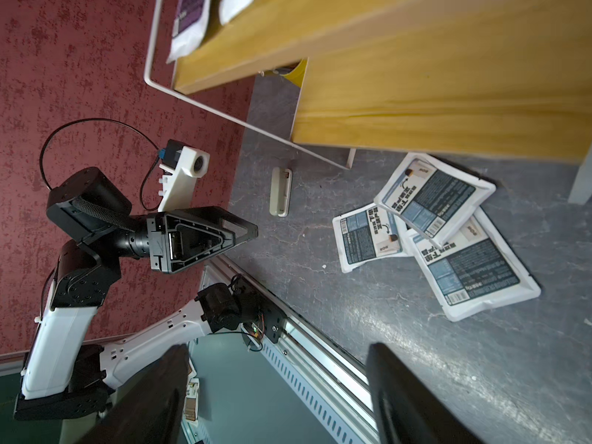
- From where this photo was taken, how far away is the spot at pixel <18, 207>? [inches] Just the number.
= 19
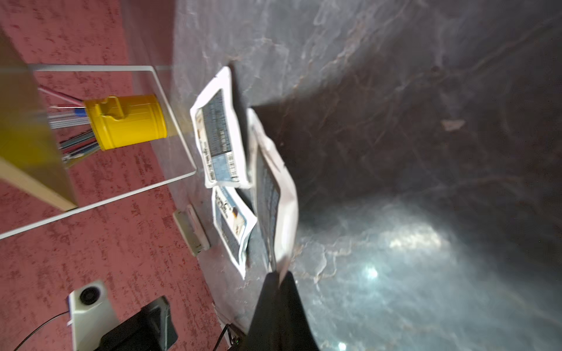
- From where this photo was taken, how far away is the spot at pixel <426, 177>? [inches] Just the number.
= 3
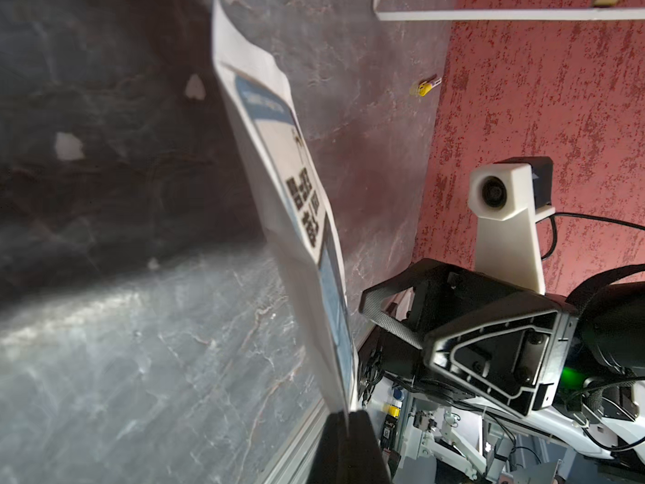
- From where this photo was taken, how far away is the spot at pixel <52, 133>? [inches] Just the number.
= 3
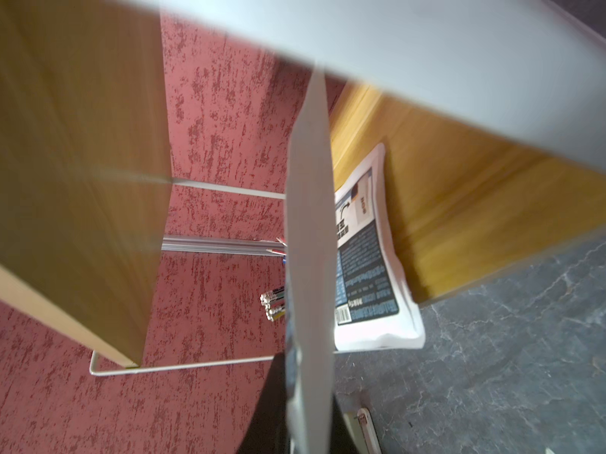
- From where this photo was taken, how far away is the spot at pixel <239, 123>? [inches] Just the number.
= 20
